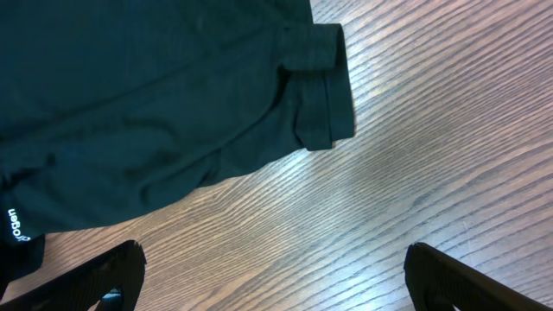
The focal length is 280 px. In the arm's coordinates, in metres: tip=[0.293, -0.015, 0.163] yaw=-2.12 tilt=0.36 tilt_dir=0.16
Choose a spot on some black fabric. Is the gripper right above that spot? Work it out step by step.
Black fabric: pixel (164, 93)
Spot straight below the gripper: (319, 163)
Error right in the image: about -0.165 m
Error up in the image: about 0.066 m
Image right, in the arm's axes = (cos(yaw), sin(yaw)) = (cos(-2.12), sin(-2.12)) = (-0.522, -0.853)
Image up, in the arm's axes = (-sin(yaw), cos(yaw)) = (0.853, -0.522)
Move = error right * image right + error up * image up = -0.165 * (-0.522, -0.853) + 0.066 * (0.853, -0.522) = (0.142, 0.106) m
New position = tip + move = (0.293, -0.015) + (0.142, 0.106) = (0.435, 0.091) m
Length of the move = sqrt(0.142^2 + 0.106^2) = 0.177 m
Lined up (within 0.02 m)? 0.177 >= 0.02, so no
